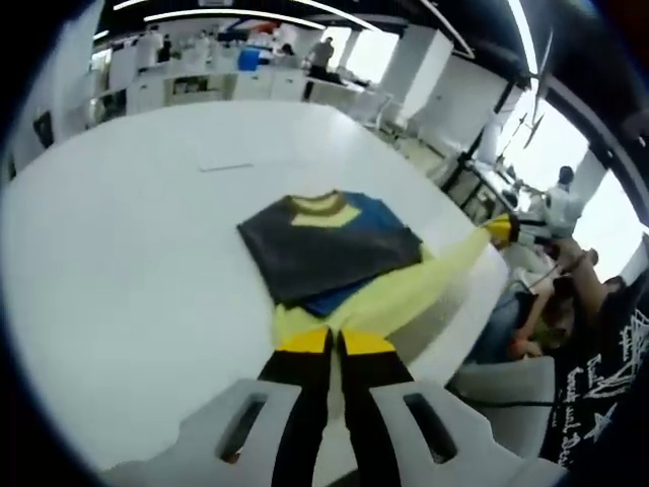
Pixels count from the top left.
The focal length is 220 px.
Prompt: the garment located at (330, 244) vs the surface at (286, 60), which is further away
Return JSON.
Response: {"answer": "surface at (286, 60)"}

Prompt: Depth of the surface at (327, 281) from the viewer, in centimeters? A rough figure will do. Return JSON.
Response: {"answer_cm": 31}

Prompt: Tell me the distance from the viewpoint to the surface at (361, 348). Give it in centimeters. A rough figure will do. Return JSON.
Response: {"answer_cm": 9}

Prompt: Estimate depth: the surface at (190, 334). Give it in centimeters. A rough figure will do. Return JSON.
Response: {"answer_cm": 21}

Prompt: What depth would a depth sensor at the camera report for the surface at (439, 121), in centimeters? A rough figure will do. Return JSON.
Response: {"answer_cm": 365}

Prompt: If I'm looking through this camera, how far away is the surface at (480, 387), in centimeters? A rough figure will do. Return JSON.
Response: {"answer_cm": 20}

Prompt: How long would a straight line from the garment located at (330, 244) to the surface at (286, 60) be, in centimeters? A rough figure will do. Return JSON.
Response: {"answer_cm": 415}

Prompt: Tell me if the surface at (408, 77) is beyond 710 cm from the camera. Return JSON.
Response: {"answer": false}

